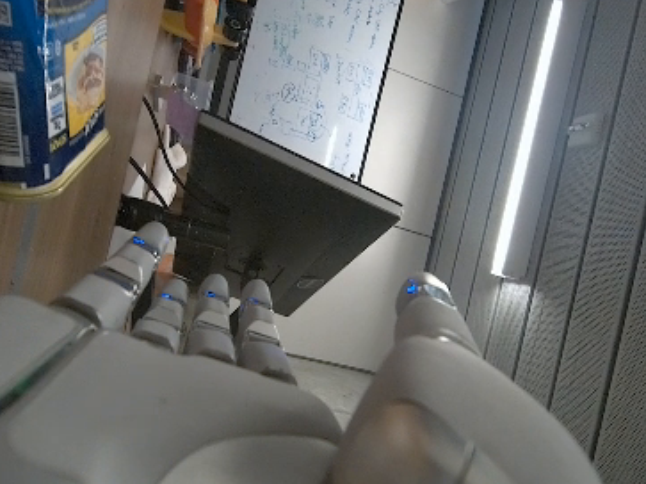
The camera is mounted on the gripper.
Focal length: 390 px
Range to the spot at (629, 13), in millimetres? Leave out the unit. 1762
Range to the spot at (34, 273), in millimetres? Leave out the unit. 302
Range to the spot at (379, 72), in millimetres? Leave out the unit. 2250
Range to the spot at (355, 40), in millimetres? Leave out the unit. 2205
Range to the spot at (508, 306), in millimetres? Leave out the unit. 1932
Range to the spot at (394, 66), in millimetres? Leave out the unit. 2553
